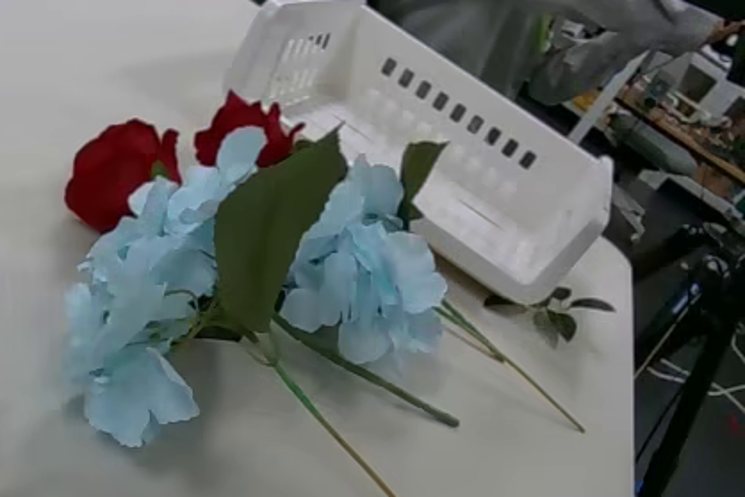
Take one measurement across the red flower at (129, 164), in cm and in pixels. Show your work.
Physical span ≈ 8.3 cm
Opposite edges: (68, 207), (175, 133)
Span in the image = sqrt((175 - 68)^2 + (207 - 133)^2) = 130 px
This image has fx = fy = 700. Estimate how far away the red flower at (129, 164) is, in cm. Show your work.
Distance = focal length * physical span / span in the image = 700 * 8.3 / 130 = 44.7 cm
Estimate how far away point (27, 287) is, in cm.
40.0
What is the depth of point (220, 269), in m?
0.322
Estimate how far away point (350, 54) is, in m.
0.840
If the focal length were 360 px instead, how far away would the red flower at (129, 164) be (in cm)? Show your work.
Distance = focal length * physical span / span in the image = 360 * 8.3 / 130 = 23.0 cm
